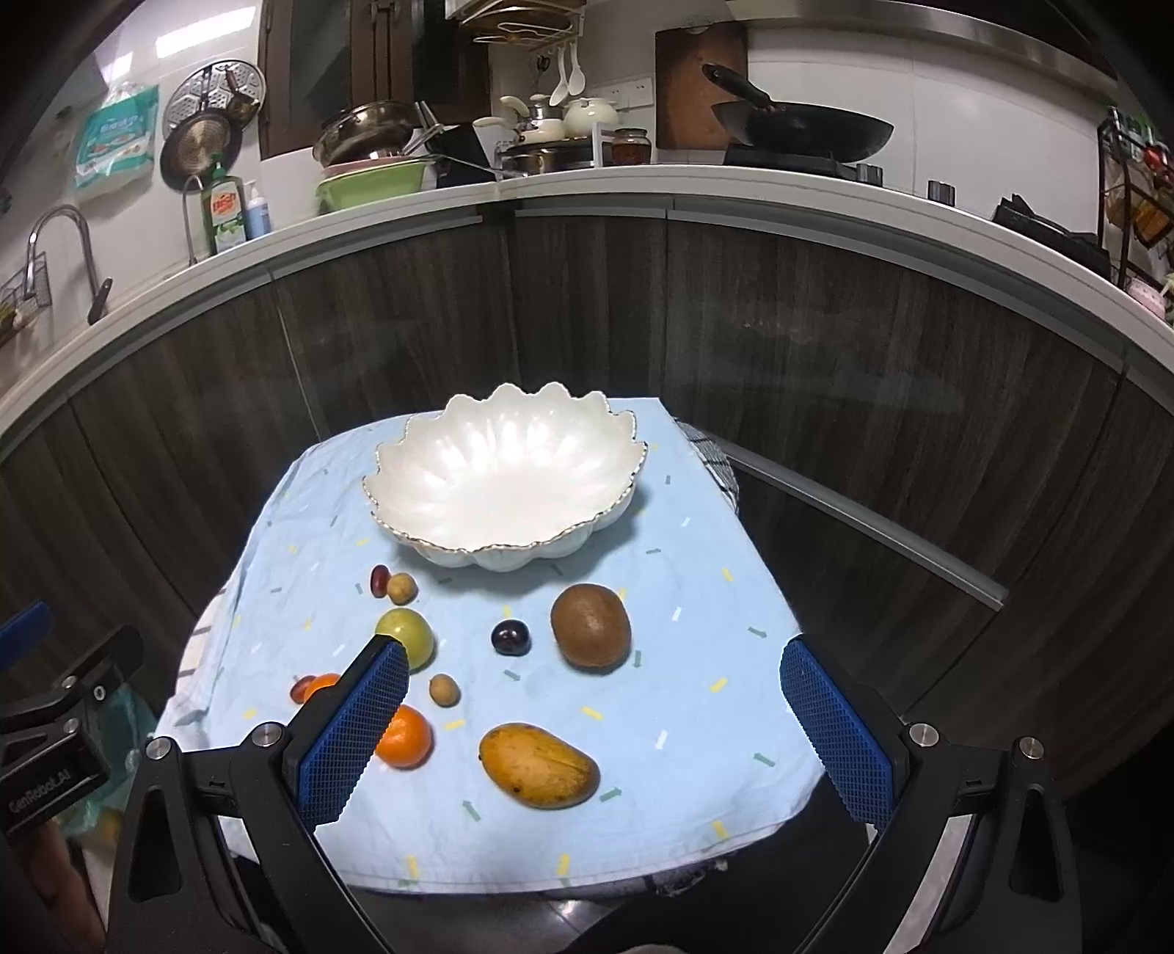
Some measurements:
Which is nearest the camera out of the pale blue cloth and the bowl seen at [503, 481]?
pale blue cloth
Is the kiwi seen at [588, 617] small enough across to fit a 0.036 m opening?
nope
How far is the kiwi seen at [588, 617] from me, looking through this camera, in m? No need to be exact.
0.30
